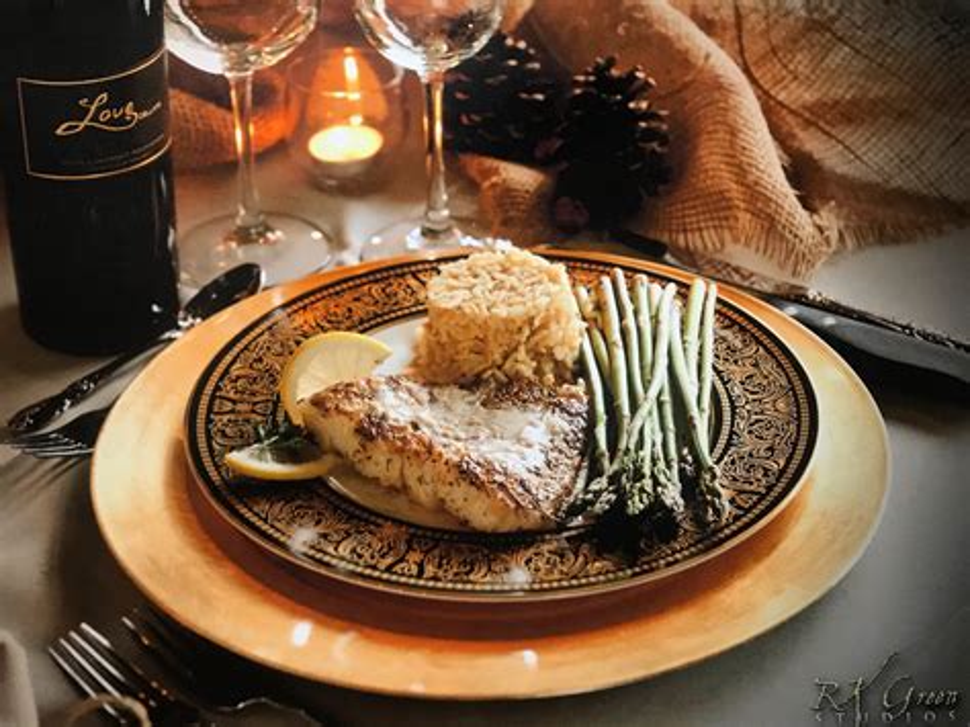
<question>Report the depth value at the silver spoon near (185,322). Report lengths in centimeters.</question>
<answer>114 cm.</answer>
<question>Report the depth value at the gold charger plate near (473,631). Report lengths in centimeters.</question>
<answer>91 cm.</answer>
<question>Report the depth value at the bundle of asparagus near (649,398). Report lengths in centimeters.</question>
<answer>101 cm.</answer>
<question>Report the depth value at the decorative ceramic plate near (432,539). Report lengths in centimeters.</question>
<answer>95 cm.</answer>
